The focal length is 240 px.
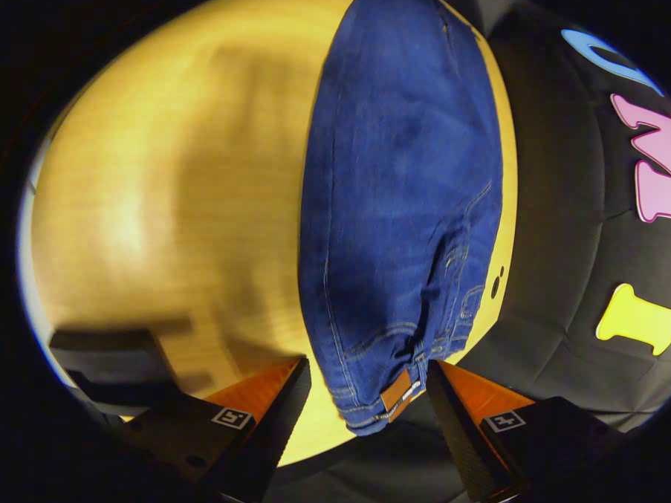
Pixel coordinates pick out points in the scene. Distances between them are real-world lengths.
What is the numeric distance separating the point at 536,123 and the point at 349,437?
80.1 centimetres

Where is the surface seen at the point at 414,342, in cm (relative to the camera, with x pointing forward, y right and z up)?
(19.8, 7.1, -9.6)

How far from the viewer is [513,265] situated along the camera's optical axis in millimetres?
481

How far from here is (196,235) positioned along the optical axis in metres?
0.095

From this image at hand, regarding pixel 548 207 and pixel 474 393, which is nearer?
pixel 474 393

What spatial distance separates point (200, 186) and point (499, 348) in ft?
2.421

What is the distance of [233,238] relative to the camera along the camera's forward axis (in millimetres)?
106

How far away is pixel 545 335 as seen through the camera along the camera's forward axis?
1.272 ft

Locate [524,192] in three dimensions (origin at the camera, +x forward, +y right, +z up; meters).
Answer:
(0.438, 0.460, 0.173)

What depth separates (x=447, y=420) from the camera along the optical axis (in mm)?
70

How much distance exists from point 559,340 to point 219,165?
2.346 feet

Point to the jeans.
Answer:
(397,170)

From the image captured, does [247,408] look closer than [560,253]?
Yes

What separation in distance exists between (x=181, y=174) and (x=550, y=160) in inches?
26.43

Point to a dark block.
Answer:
(107, 351)

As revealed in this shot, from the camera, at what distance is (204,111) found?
0.081m

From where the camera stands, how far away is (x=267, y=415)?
2.76 inches

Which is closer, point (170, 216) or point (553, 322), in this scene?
point (170, 216)

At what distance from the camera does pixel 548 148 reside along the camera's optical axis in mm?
352
